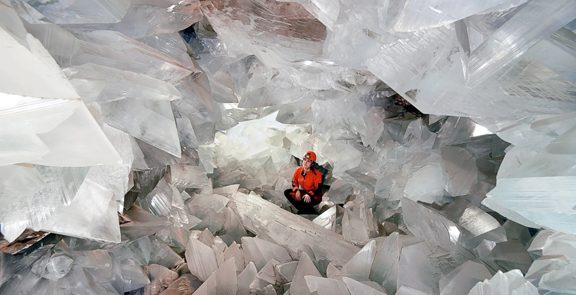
The point at (97, 199) further away than the translucent crystal at (287, 236)? Write 1 for yes and 0 for no. -> 0
The point at (552, 166) further away than the point at (41, 208)? Write 1 for yes and 0 for no. -> 0
Q: distance between the translucent crystal at (287, 236) and the point at (61, 153), in meters? -> A straight line from the translucent crystal at (287, 236) to the point at (61, 153) would be 2.59 meters long.
Check: the point at (61, 153) nearer than 5 meters to camera? Write 1 for yes and 0 for no. -> 1
